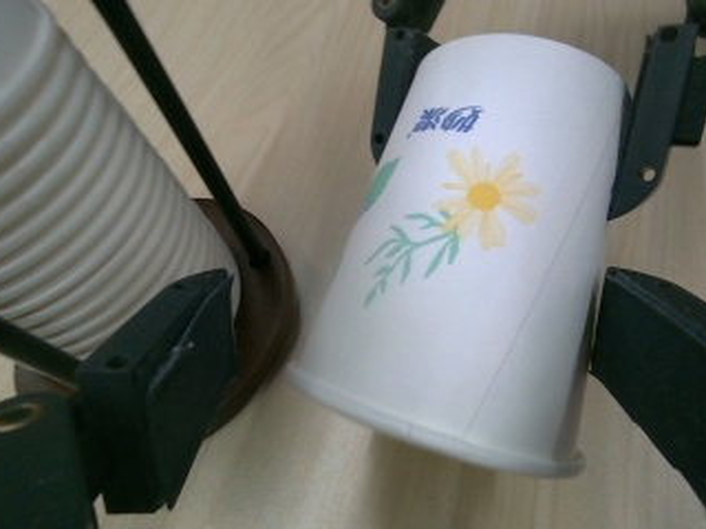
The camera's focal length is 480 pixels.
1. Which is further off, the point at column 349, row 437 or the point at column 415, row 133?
the point at column 349, row 437
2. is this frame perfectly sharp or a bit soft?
It's a bit soft, with fine detail slightly blurred.
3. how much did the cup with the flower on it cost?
Can't tell, the photo doesn't show a price.
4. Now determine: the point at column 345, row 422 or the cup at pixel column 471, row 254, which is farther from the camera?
the point at column 345, row 422
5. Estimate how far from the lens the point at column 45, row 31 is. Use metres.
about 0.100 m
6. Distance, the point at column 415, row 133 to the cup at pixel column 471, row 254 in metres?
about 0.030 m
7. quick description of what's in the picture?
An upside-down white paper cup with a yellow flower print sits between dark gripper parts on a light wood-grain surface, next to a stack of white cups in a holder with a dark round base.
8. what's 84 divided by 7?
84 divided by 7 is 12.
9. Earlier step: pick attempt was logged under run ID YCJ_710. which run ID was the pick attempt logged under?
It was logged under run ID YCJ_710.
